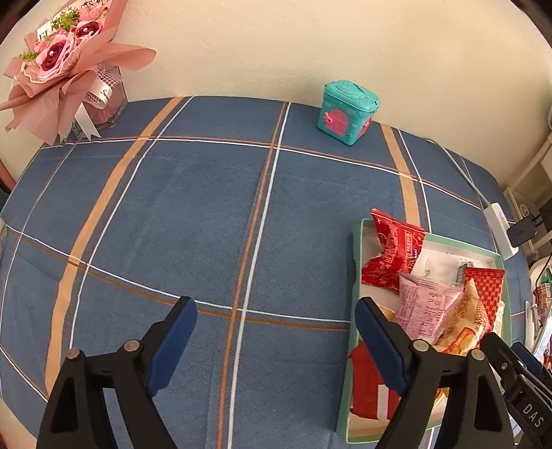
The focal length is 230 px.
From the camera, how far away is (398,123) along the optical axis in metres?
0.400

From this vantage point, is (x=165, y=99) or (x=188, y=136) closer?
(x=188, y=136)

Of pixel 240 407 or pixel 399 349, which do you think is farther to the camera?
pixel 240 407

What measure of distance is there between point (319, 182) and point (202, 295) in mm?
200

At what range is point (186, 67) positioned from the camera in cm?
34.6

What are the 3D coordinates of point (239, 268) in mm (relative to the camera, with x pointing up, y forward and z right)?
(-45, 226, -38)

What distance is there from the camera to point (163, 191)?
0.873 ft

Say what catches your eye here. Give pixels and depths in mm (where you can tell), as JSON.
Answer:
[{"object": "pink paper bouquet", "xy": [60, 56]}, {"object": "teal toy house", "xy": [347, 111], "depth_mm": 298}]

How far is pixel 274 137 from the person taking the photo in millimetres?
331

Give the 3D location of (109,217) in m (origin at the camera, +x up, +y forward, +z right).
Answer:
(0.013, 0.240, -0.221)

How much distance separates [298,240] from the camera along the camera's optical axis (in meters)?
0.247

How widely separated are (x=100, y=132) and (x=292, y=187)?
41.7cm

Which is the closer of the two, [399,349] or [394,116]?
[399,349]

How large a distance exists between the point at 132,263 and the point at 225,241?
112 millimetres

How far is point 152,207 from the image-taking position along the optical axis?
0.252 m

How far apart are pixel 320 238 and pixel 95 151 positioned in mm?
419

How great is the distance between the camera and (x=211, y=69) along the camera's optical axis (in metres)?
0.353

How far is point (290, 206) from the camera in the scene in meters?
0.268
